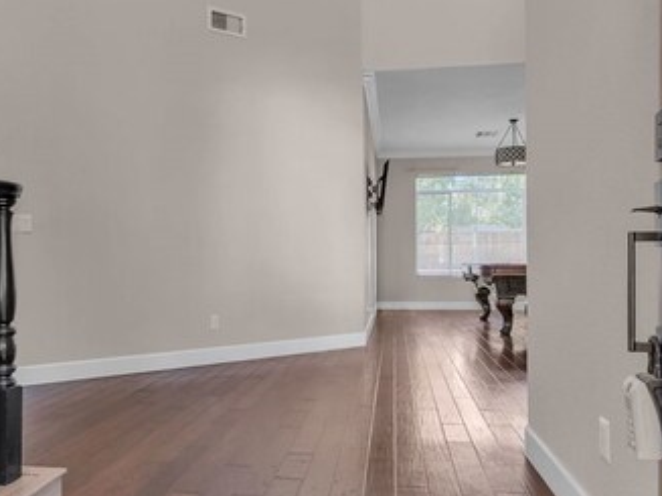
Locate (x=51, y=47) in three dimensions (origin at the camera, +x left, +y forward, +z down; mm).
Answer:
(1960, 4175, -1400)

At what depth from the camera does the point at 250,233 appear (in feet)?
17.0

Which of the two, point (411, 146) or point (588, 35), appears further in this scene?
point (411, 146)

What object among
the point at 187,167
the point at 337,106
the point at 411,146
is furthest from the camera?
the point at 411,146

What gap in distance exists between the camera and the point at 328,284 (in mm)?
5764

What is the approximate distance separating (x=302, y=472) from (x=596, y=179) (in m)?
1.56

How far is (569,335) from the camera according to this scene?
84.9 inches

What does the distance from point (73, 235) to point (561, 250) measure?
3.30 metres

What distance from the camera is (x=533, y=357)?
270 cm

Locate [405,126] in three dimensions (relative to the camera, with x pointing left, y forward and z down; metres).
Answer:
(-1.01, 8.78, -1.70)

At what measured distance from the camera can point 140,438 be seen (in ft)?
9.60

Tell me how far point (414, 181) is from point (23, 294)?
7.95 metres

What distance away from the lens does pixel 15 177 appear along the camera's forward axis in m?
4.04

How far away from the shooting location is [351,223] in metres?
5.96

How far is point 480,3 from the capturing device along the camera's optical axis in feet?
20.1

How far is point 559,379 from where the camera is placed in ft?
7.52

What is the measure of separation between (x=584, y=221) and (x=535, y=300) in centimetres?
69

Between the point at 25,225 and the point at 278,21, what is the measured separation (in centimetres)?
278

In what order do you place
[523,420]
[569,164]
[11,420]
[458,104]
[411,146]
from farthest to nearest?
1. [411,146]
2. [458,104]
3. [523,420]
4. [569,164]
5. [11,420]

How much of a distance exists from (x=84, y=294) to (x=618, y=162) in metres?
3.64

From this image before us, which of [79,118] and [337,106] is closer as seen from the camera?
[79,118]

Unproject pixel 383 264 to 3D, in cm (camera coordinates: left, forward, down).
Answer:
(-88, 1097, 28)

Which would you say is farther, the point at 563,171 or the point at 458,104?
the point at 458,104
